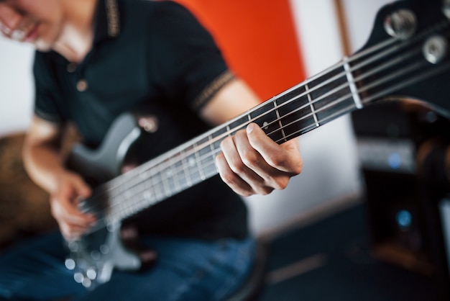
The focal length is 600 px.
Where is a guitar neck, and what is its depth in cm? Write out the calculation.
Pixel: (206, 146)
Opposite edges: (107, 213), (351, 81)
Apparent size = √((351 - 107)² + (213 - 81)²) = 277 px
Actual size ≈ 34.1 cm
Distance from the camera = focal length × actual size / apparent size = 600 × 34.1 / 277 = 73.9 cm
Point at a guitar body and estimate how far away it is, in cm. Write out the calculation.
Pixel: (105, 234)
Opposite edges: (99, 283), (115, 120)
Apparent size = √((115 - 99)² + (283 - 120)²) = 164 px
Actual size ≈ 28.2 cm
Distance from the camera = focal length × actual size / apparent size = 600 × 28.2 / 164 = 103.2 cm
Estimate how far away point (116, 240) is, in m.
1.014
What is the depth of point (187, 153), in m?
0.801
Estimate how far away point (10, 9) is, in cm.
92.9
